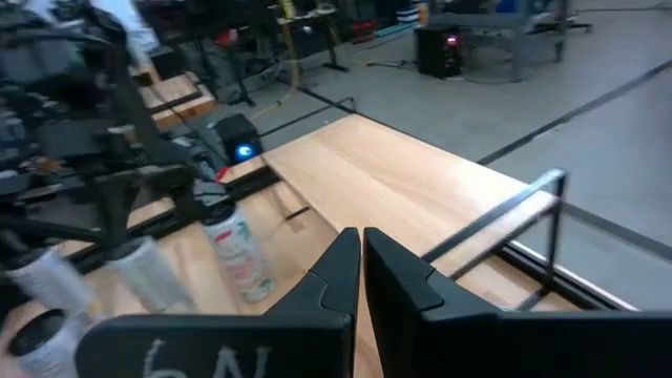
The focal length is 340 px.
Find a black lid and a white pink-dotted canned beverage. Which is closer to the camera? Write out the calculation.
Black lid: pixel (38, 331), depth ≈ 33.7 cm
White pink-dotted canned beverage: pixel (244, 260), depth ≈ 42.6 cm
Compare the depths: 33.7 < 42.6
Closer: black lid
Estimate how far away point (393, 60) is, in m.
3.424
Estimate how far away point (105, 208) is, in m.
0.350
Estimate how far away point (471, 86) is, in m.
2.651
